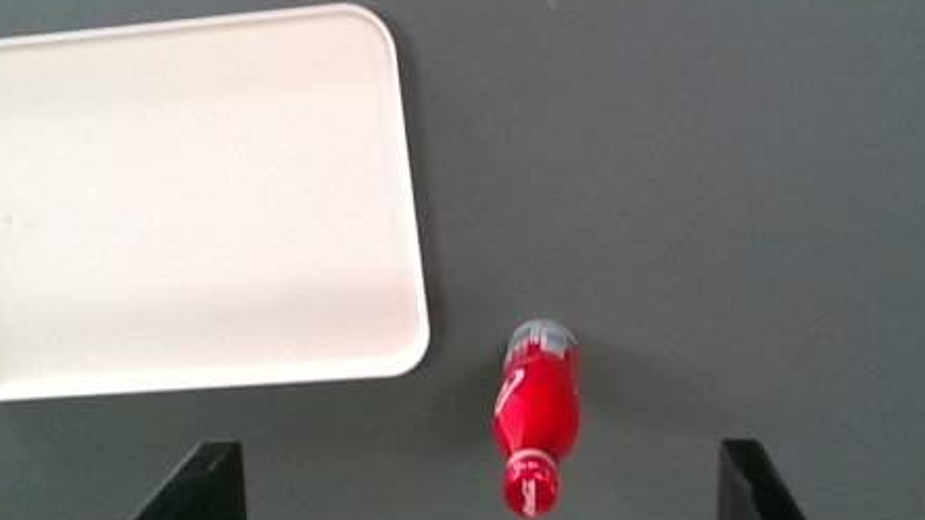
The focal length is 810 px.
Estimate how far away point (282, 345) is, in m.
0.600
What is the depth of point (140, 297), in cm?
60.0
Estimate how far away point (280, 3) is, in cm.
56.0
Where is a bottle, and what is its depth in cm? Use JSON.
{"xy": [539, 391], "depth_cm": 47.7}
